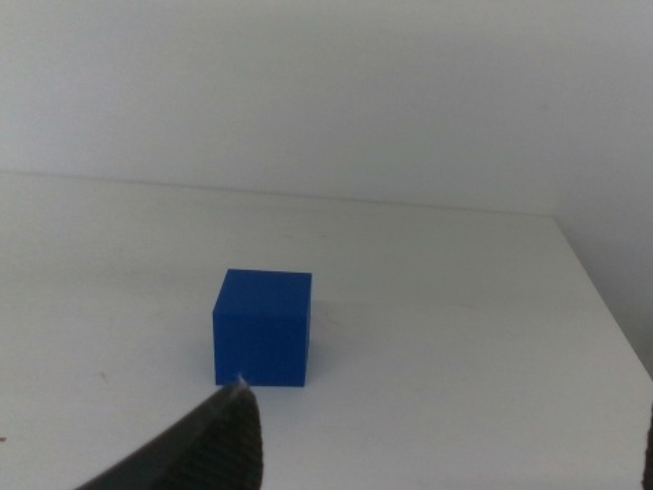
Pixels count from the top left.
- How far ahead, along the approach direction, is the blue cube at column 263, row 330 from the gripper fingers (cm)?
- 22.6 cm
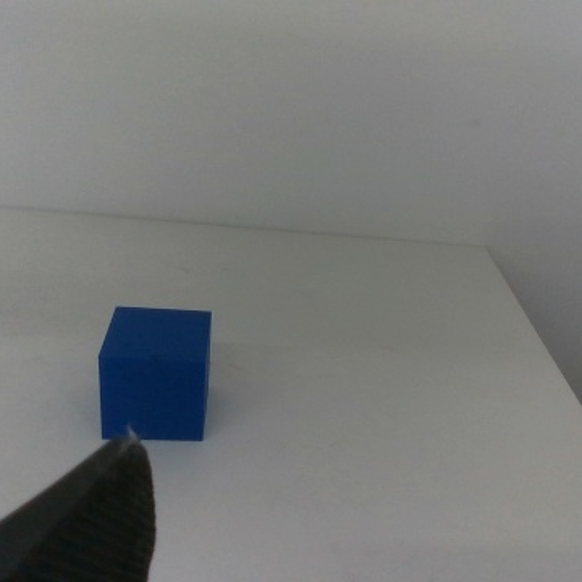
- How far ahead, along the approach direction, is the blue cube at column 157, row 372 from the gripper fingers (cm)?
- 22.5 cm
